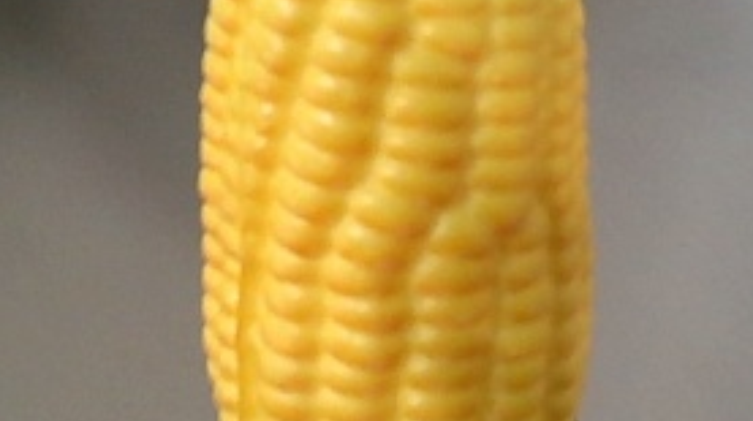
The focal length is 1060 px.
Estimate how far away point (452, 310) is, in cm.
11.0
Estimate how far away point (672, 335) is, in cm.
33.2
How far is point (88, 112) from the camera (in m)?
0.359
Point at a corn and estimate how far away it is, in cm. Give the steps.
Pixel: (398, 243)
Endpoints: (203, 109), (584, 102)
Apparent span = √((584 - 203)² + (109 - 102)²) = 381 px
Real span ≈ 4.2 cm
Depth = focal length × real span / apparent span = 1060 × 4.2 / 381 = 11.7 cm
